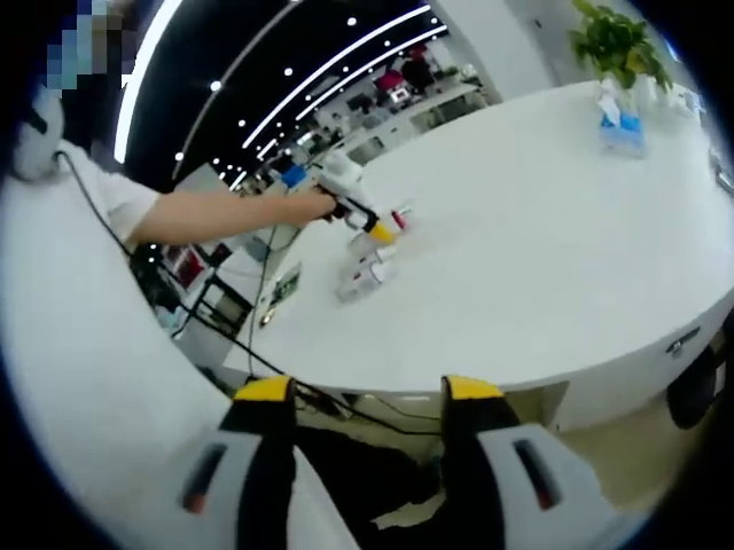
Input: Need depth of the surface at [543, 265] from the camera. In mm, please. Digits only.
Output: 232
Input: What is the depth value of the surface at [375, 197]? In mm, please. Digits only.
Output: 729
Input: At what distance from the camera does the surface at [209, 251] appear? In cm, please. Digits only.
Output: 405.8
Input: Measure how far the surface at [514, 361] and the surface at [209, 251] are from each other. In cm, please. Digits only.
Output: 513.9
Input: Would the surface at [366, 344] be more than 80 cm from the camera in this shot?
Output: No.
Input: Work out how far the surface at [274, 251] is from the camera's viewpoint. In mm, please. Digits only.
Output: 4039
